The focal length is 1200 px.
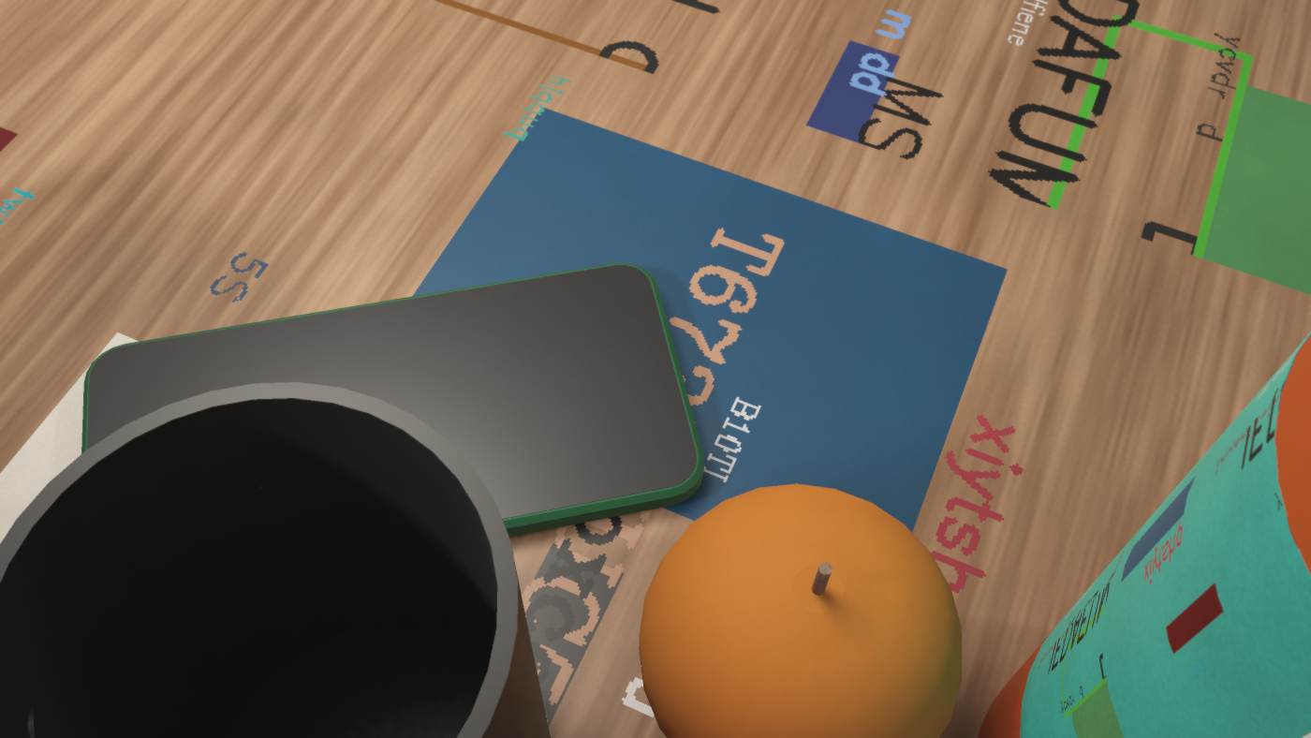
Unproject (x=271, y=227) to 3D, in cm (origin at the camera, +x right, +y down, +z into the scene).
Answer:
(-11.2, -4.1, 34.9)

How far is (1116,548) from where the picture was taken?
30.0 centimetres

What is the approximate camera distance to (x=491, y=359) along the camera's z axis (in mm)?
317

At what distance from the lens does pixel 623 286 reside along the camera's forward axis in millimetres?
330

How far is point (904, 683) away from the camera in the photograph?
0.737 ft

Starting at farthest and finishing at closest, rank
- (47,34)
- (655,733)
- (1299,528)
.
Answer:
(47,34)
(655,733)
(1299,528)

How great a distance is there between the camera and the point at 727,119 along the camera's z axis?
37.5cm

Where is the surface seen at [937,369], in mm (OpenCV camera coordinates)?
(77, 0, 327)

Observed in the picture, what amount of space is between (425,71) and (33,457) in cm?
16.4

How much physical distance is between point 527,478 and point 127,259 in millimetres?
139

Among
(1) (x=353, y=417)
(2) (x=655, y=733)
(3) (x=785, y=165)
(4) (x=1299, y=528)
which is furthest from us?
(3) (x=785, y=165)

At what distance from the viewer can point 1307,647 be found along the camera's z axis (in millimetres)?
139

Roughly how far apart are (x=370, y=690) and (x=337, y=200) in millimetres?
150

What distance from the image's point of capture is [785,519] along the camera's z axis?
0.238m

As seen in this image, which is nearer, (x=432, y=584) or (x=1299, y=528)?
(x=1299, y=528)

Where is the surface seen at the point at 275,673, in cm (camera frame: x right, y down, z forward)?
(-8.7, 7.0, 27.5)

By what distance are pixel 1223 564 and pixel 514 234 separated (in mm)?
234

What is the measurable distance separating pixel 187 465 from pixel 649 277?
15.7cm

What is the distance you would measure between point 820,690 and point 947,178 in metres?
0.193

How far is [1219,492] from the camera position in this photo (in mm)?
159

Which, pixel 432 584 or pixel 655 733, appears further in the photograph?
pixel 655 733

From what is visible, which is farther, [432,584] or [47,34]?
[47,34]

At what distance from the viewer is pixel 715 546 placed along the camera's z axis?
23.8 centimetres
